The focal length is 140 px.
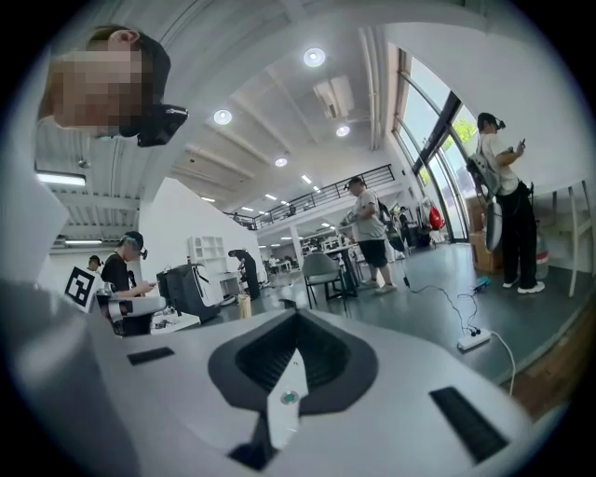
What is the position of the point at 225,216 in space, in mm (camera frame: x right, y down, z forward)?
(-2633, -836, 4522)

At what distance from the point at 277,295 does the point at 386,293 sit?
7.583 ft

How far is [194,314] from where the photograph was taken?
6.100 ft

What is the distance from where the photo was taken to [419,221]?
364.7 cm

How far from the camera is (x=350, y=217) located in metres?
1.789

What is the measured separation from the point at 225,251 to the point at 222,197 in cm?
621.5

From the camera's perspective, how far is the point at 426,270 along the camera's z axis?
1935 mm

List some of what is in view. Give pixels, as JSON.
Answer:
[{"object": "power strip", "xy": [472, 341]}]

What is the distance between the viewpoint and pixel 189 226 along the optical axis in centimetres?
317.5

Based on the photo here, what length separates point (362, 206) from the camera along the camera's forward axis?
5.427ft

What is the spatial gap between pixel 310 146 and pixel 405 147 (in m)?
4.536

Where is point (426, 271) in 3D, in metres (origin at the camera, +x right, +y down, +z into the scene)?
(2.133, 0.531, 1.898)

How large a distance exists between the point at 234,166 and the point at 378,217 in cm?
750.6

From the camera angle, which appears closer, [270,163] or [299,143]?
[299,143]

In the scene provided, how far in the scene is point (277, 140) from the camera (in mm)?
5618

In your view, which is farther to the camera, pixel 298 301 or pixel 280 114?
pixel 280 114

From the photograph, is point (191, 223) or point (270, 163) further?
point (270, 163)

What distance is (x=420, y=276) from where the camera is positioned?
180.7 cm
